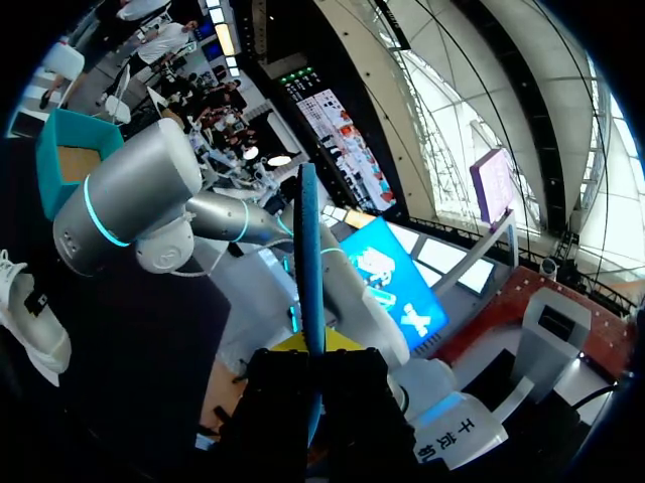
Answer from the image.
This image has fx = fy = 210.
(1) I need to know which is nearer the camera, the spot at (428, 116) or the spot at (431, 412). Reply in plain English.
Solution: In the depth comparison of the spot at (428, 116) and the spot at (431, 412), the closer one is the spot at (431, 412).
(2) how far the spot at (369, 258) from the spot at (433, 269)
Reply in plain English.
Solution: The real-world distance between the spot at (369, 258) and the spot at (433, 269) is approximately 1.95 m.
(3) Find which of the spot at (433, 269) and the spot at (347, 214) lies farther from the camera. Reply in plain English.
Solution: Ranking the spot at (433, 269) and the spot at (347, 214) by depth, the farther comes out as the spot at (347, 214).
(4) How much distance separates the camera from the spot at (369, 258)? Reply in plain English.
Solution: The distance from the camera to the spot at (369, 258) is 1.59 m.
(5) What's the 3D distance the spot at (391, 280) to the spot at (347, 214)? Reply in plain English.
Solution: Measured in 3D, the distance from the spot at (391, 280) to the spot at (347, 214) is 6.01 m.
